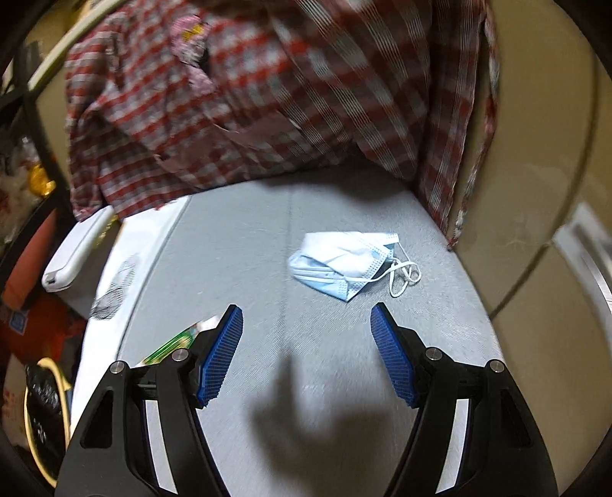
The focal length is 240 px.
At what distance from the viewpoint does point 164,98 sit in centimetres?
29.5

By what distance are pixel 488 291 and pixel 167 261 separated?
1.236 ft

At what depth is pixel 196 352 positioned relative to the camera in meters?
0.078

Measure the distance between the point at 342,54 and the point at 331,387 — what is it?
0.257m

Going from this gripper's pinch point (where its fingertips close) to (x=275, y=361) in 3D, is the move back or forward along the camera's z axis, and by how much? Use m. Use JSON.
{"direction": "forward", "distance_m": 0.048}

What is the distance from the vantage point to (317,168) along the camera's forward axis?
37.8cm

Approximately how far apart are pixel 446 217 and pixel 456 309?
0.104 metres

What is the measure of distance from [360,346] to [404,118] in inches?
8.57

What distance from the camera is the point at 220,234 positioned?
0.303 meters

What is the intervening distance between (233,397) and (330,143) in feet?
1.087

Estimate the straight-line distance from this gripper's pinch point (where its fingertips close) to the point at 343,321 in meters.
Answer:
0.076

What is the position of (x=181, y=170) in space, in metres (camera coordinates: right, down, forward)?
(-0.221, -0.143, 0.360)

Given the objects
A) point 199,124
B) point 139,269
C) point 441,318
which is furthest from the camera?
point 199,124

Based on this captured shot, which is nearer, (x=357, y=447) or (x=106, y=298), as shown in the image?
(x=357, y=447)

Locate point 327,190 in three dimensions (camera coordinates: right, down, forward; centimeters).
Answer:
(3.2, -8.8, 33.5)

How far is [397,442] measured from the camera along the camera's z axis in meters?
0.116

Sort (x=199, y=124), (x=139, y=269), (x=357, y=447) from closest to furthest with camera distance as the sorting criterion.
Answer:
(x=357, y=447)
(x=139, y=269)
(x=199, y=124)

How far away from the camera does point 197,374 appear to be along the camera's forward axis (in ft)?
0.222

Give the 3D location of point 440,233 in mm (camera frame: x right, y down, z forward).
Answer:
(157, -21, 242)

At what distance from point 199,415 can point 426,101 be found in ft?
1.203

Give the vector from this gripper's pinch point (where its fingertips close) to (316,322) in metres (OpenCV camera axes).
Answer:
(0.008, 0.026, 0.069)

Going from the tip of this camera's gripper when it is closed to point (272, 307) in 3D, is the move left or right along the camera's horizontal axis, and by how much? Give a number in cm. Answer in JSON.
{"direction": "left", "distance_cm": 3.3}

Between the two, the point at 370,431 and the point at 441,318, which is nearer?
the point at 370,431

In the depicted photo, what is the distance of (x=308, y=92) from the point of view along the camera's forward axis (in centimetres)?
21.9

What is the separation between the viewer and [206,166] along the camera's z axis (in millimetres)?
365

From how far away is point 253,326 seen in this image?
0.666ft

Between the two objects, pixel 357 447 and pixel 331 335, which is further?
pixel 331 335
